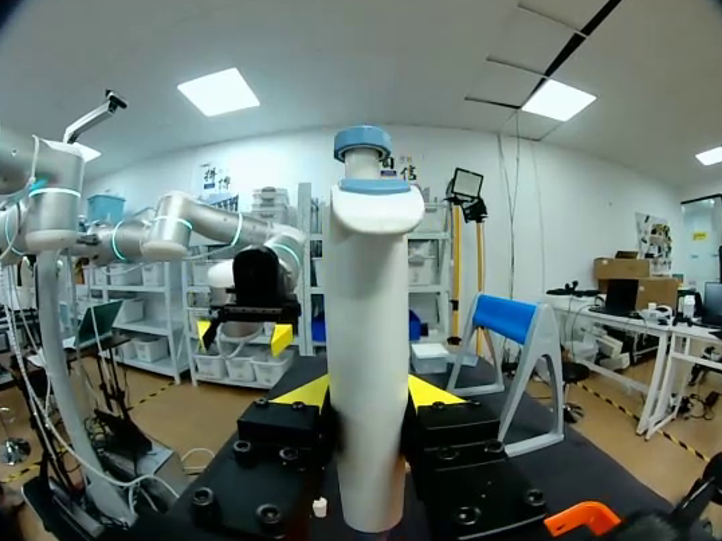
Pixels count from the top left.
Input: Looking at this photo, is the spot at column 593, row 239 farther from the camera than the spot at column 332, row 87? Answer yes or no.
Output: yes
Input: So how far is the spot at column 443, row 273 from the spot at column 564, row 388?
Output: approximately 4.8 feet
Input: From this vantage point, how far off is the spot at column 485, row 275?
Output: approximately 8.7 feet
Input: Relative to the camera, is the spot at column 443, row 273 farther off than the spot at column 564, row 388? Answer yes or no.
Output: yes
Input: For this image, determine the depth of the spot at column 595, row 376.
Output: approximately 6.4 feet
